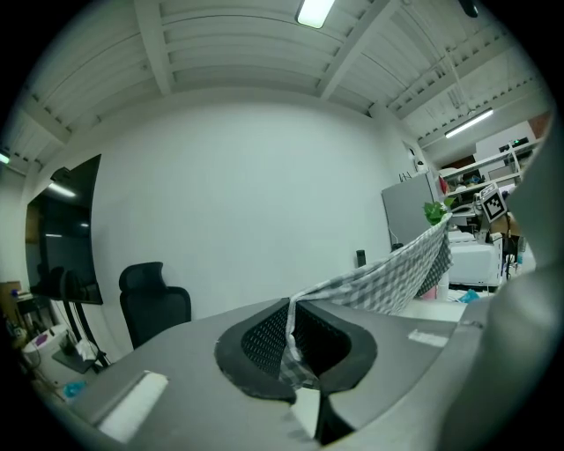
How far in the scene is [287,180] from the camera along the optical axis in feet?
2.986

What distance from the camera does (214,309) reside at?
0.679 metres

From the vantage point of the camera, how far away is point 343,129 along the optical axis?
3.822 ft

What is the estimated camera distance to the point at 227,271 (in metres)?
0.733

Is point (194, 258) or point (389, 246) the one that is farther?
point (389, 246)

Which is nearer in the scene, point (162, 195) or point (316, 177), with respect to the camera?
point (162, 195)

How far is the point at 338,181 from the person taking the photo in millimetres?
1043

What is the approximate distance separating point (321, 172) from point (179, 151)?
1074 millimetres

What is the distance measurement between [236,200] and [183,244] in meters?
0.420

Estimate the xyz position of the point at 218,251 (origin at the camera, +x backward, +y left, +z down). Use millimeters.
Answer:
(-731, 392, 141)

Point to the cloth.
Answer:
(388, 274)

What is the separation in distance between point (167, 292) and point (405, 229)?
71.54 inches

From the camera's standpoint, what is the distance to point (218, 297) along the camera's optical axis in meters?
0.696

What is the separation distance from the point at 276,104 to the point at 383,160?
4.450ft

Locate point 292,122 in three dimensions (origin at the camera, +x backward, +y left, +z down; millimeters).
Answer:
(-991, -59, -924)

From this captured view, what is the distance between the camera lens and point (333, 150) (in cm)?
107.6

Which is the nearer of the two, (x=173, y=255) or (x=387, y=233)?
(x=173, y=255)

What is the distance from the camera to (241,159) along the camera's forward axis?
83.1 cm
